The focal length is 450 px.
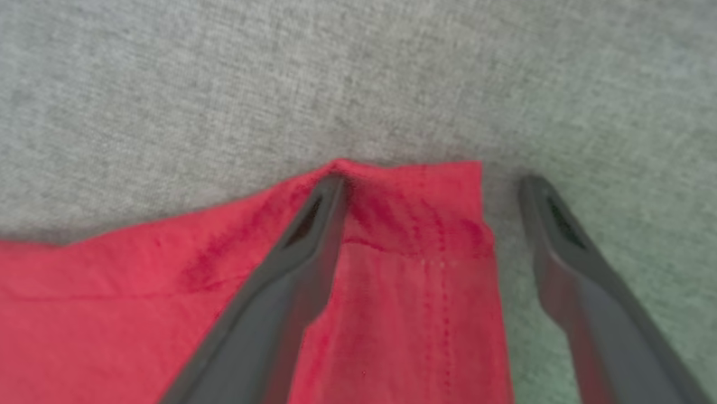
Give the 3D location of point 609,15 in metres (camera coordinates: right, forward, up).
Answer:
(0.047, 0.075, 0.035)

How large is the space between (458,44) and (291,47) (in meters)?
0.033

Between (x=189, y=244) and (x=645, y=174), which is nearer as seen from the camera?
(x=645, y=174)

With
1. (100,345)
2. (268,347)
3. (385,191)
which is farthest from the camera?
(100,345)

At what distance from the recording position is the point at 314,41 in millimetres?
87

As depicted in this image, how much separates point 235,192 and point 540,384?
0.276ft

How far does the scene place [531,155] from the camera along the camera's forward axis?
8.6 centimetres

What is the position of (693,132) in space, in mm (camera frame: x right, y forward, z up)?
(67, 79, 14)

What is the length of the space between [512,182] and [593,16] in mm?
36

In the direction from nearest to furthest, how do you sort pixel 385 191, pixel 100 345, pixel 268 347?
pixel 268 347 → pixel 385 191 → pixel 100 345

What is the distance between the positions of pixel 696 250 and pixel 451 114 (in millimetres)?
61

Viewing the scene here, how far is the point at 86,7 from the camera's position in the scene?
3.66 inches

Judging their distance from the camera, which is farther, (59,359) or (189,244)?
(59,359)

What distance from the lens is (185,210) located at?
0.105 meters

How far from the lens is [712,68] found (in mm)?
74

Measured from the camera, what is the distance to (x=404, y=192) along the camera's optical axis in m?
0.092

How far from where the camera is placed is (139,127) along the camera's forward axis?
0.327 feet

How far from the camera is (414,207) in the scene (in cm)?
9.3

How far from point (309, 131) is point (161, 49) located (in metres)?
0.034

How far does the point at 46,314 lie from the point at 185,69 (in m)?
0.075

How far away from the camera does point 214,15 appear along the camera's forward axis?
0.089m

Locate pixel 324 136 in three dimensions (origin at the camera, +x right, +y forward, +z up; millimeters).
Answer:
(-7, 93, 14)

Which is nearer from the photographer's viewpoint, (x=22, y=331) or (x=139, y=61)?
(x=139, y=61)
